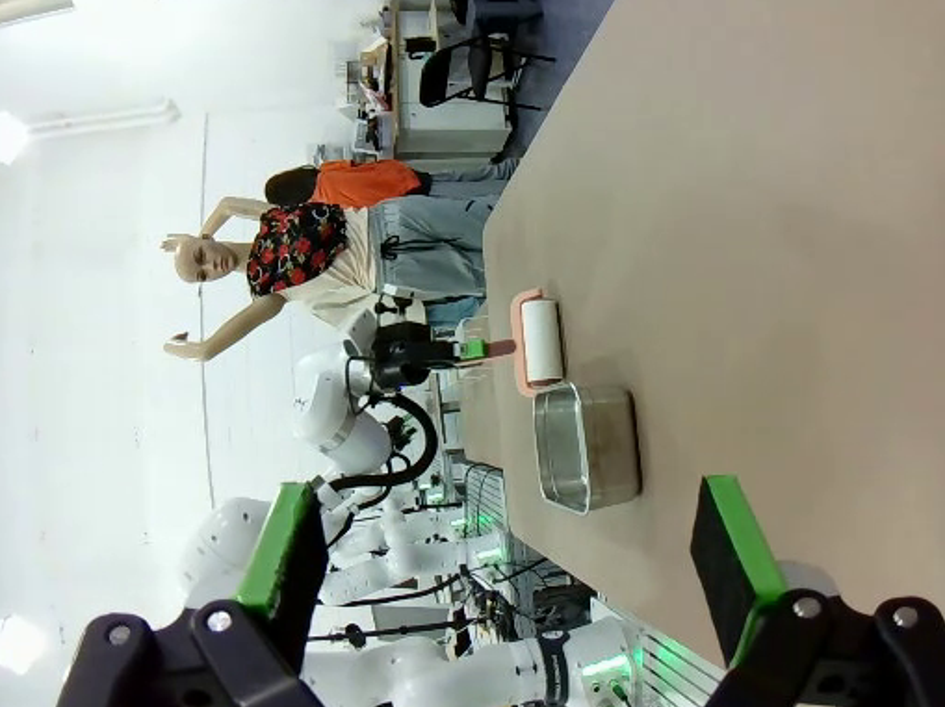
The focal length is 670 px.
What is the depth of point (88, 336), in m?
4.218
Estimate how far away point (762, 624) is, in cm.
10.0
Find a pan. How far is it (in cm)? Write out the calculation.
Location: (587, 444)
Opposite edges: (581, 385), (593, 509)
Size in pixels = sqrt((593 - 581)^2 + (509 - 385)^2) = 125 px
True size: about 11.4 cm
Distance from the camera = focal length * true size / size in pixels = 670 * 11.4 / 125 = 61.1 cm
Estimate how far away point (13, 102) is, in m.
3.893
